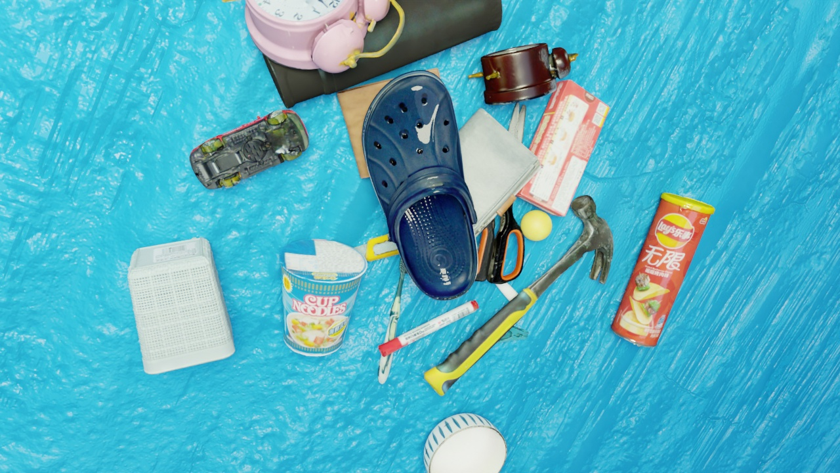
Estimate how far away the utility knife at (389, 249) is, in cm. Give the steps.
Edge pixels: (356, 249), (484, 240)
Actual span across the line of sight ≈ 15.5 cm
Span in pixels = √((484 - 356)² + (249 - 240)²) = 128 px
Focal length ≈ 600 px
Depth = focal length · actual span / span in pixels = 600 · 15.5 / 128 = 72.7 cm
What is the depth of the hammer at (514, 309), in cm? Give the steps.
Edge pixels: (595, 204), (435, 391)
Actual span across the line of sight ≈ 33.0 cm
Span in pixels = √((595 - 435)² + (391 - 204)²) = 246 px
Depth = focal length · actual span / span in pixels = 600 · 33.0 / 246 = 80.5 cm
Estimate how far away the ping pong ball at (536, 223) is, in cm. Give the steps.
Edge pixels: (520, 225), (552, 225)
Actual span across the line of sight ≈ 4.2 cm
Span in pixels = 552 - 520 = 32 px
Depth = focal length · actual span / span in pixels = 600 · 4.2 / 32 = 78.8 cm
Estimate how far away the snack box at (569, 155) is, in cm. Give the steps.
Edge pixels: (585, 90), (536, 206)
Actual span across the line of sight ≈ 15.6 cm
Span in pixels = √((585 - 536)² + (206 - 90)²) = 126 px
Depth = focal length · actual span / span in pixels = 600 · 15.6 / 126 = 74.3 cm
